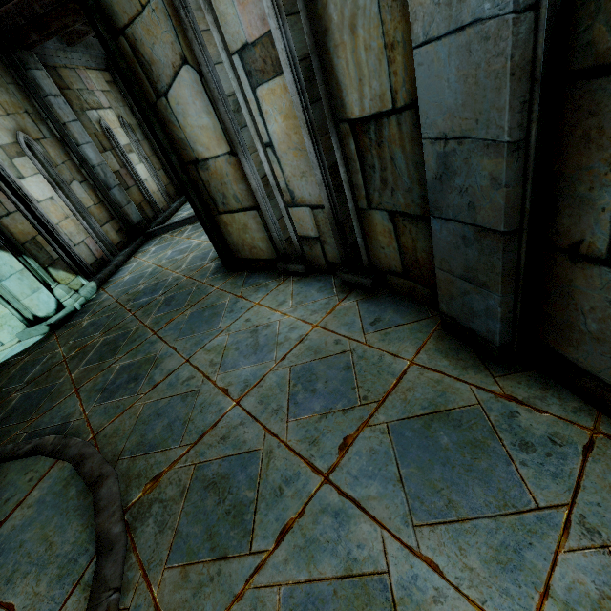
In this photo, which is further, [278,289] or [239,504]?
[278,289]

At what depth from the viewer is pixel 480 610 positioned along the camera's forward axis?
1132mm

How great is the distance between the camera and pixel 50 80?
6078 millimetres

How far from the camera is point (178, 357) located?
10.1 ft

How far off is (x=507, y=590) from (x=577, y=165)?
5.24 feet

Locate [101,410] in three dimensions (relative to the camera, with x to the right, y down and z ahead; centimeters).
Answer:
(-188, 97, 281)

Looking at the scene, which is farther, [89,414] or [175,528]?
[89,414]

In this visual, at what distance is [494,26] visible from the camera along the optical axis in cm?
102

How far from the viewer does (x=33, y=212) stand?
17.2 ft

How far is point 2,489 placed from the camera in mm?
2436

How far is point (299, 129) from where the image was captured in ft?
8.02

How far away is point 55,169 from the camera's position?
19.1 ft

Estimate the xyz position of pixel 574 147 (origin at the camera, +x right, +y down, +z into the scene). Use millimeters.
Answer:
(960, -564, 1091)

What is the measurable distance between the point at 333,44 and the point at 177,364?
9.29 ft

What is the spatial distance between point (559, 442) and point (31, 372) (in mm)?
5333

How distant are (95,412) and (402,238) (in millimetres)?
3098

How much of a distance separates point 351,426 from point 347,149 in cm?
191

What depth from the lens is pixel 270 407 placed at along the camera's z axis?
2.20 meters

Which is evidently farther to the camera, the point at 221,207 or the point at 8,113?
the point at 8,113

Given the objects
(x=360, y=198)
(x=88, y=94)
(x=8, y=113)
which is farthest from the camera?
(x=88, y=94)

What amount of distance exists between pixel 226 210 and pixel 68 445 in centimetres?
276

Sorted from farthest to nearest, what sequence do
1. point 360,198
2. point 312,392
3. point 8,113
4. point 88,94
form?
point 88,94 > point 8,113 > point 360,198 > point 312,392

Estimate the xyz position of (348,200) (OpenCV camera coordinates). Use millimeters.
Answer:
(351, -845, 2471)
